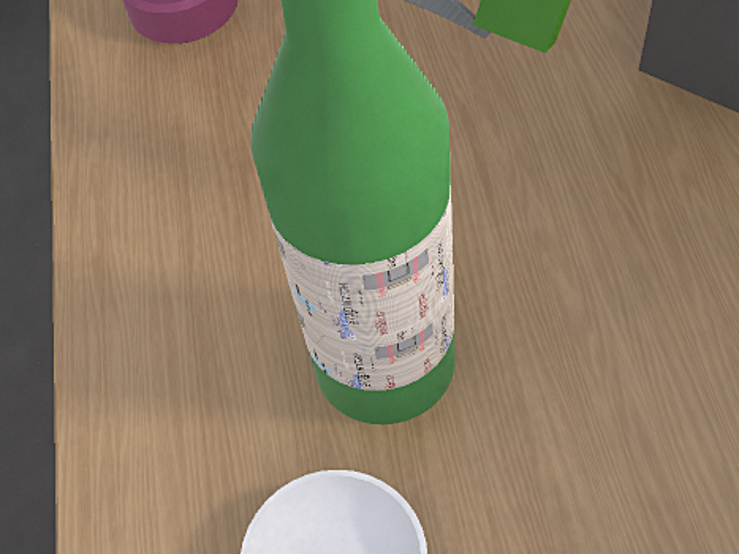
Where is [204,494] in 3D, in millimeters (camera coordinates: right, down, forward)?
(-84, 110, 500)

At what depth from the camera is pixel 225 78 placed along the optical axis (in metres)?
0.66

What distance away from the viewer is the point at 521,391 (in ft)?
1.69

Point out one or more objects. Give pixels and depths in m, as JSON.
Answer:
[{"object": "bottle", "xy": [355, 171], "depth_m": 0.349}]

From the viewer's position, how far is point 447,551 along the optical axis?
474 mm

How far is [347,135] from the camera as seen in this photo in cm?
34.1

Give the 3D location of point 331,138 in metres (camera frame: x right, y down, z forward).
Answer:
(-0.013, -0.048, 0.342)

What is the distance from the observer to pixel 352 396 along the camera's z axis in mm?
491

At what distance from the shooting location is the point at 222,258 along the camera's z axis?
0.58 meters

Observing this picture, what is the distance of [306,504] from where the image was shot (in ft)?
1.57

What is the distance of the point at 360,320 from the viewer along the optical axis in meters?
0.42
